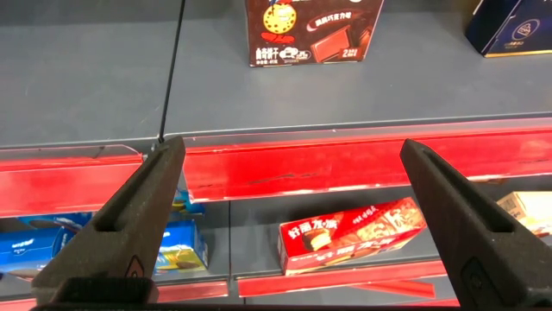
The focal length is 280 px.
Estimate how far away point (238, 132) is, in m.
0.18
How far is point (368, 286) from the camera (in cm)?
53.4
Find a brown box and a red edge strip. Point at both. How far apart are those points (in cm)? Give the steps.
Brown box: at (305, 31), depth: about 19.3 cm
Red edge strip: at (255, 286), depth: about 50.6 cm
Difference across the image: about 32.7 cm
Depth difference = 50.6 - 19.3 = 31.3 cm
Distance = sqrt(difference across the image^2 + depth difference^2) = sqrt(32.7^2 + 31.3^2) = 45.3 cm
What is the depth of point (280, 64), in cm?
21.2
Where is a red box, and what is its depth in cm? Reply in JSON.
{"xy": [323, 240], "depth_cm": 44.1}
